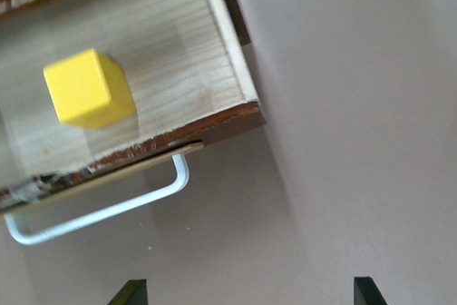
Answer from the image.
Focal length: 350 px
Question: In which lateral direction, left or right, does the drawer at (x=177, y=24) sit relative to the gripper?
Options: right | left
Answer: left

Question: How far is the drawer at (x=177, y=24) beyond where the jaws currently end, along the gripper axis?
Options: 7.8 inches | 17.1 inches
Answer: 7.8 inches

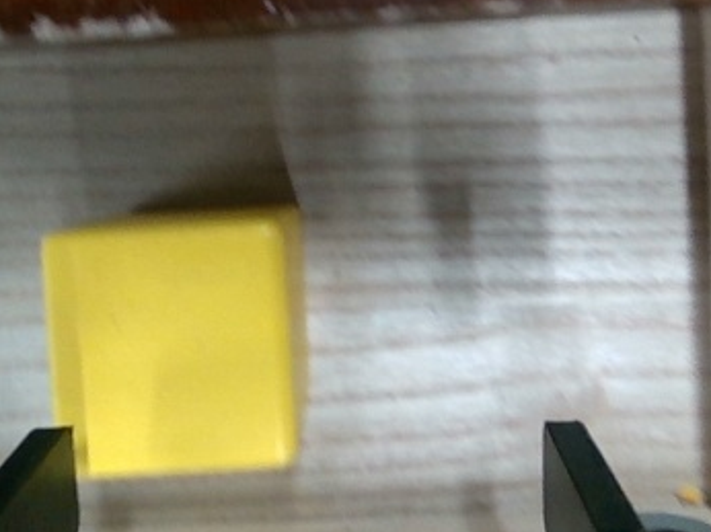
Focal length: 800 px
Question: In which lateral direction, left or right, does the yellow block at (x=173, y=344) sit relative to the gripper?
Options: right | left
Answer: left

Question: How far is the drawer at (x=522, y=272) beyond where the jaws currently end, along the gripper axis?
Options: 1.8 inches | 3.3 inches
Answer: 1.8 inches

